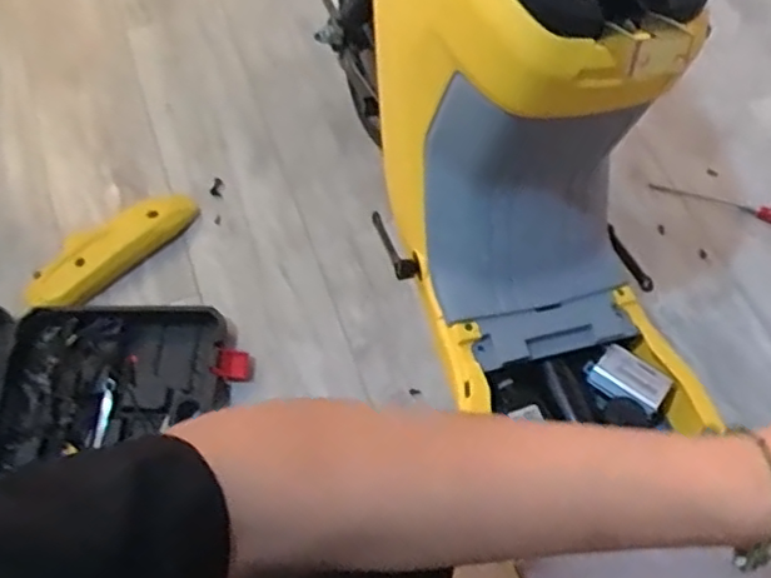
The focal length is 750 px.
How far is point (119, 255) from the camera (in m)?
1.107
